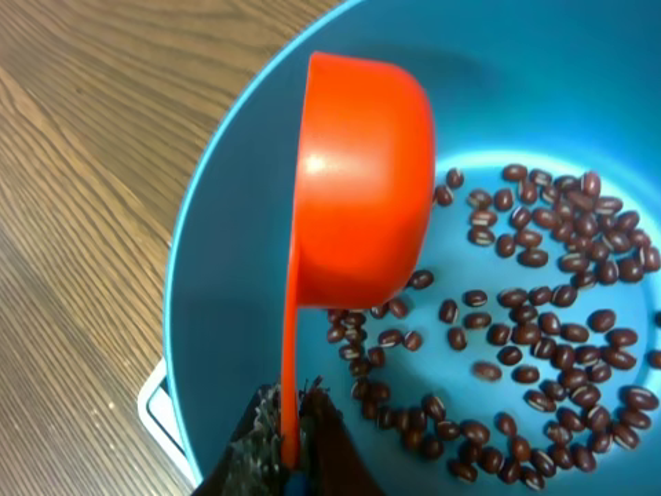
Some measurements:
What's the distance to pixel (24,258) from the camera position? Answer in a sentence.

From the viewpoint of this photo, pixel (24,258) is 25.2 cm away.

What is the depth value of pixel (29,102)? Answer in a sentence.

The camera sees pixel (29,102) at a depth of 27.7 cm.

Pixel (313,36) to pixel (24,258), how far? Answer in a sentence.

A straight line from pixel (313,36) to pixel (24,258) would be 22.7 cm long.

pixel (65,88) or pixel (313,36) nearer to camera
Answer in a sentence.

In the depth comparison of pixel (65,88) and pixel (313,36), the closer one is pixel (313,36).

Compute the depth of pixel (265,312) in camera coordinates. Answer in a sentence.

The distance from the camera to pixel (265,312) comes out to 14.7 cm.

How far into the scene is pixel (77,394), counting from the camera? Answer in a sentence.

The distance between the lens and pixel (77,394) is 22.5 cm.

